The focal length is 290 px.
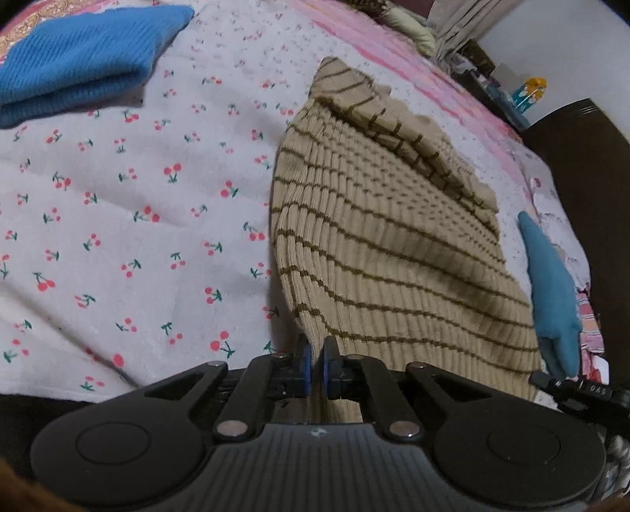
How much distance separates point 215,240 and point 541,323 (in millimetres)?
490

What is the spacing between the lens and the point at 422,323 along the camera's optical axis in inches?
9.44

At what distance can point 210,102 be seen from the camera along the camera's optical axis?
8.42 inches

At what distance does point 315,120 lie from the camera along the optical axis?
0.24 meters

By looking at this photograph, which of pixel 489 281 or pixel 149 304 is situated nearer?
pixel 149 304

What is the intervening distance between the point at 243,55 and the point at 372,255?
276 mm

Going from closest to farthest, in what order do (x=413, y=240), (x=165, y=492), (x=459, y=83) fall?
1. (x=165, y=492)
2. (x=413, y=240)
3. (x=459, y=83)

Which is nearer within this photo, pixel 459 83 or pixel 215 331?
pixel 215 331

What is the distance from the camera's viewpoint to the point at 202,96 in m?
0.21

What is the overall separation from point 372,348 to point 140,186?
0.654 feet

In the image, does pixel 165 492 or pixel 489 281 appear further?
pixel 489 281

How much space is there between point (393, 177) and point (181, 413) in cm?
29.4

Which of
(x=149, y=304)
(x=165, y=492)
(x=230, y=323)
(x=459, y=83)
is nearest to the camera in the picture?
(x=165, y=492)

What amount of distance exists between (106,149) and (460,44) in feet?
7.62

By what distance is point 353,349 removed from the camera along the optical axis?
196 mm

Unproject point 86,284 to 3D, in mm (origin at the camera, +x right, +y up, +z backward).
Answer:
(-138, -6, -134)

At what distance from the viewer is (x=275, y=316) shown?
0.19m

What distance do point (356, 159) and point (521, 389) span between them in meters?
0.31

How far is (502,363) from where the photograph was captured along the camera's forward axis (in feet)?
0.89

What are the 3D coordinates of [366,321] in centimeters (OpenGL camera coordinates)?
(3.6, -3.5, -21.5)

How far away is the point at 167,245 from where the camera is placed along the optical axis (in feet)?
0.55

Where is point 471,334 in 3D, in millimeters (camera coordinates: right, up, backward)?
(161, -63, -273)

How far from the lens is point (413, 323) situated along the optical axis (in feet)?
0.77
